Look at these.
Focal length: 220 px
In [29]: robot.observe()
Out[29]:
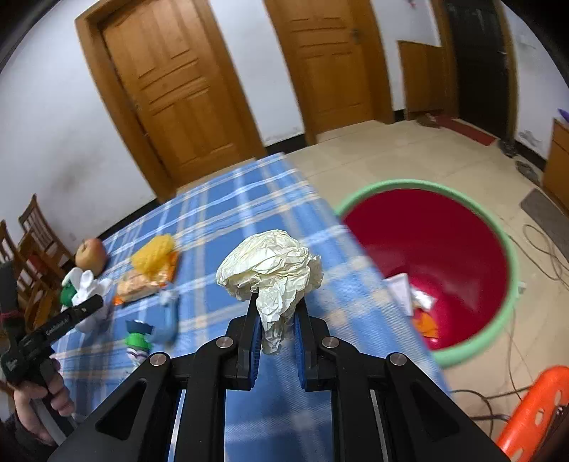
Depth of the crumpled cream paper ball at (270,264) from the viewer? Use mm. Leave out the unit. 108
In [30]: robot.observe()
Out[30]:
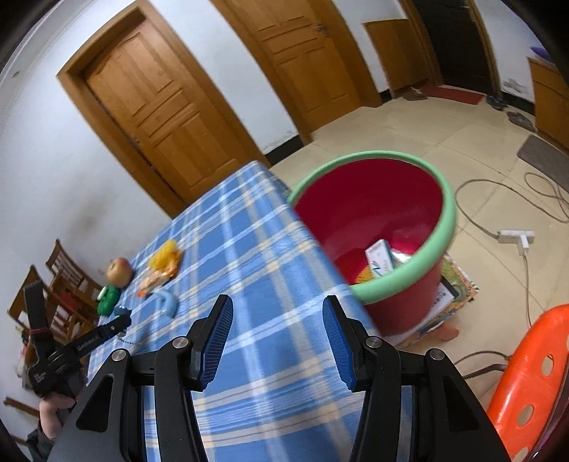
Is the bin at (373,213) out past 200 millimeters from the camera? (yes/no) Yes
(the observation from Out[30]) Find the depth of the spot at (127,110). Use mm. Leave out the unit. 1331
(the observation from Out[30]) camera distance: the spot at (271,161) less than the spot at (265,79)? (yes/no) No
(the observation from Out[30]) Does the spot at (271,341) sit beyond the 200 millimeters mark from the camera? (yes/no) No
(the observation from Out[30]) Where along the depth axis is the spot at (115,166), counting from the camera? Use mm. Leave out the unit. 1348
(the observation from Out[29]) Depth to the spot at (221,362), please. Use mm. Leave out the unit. 68
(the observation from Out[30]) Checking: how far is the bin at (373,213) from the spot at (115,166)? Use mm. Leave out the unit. 1889
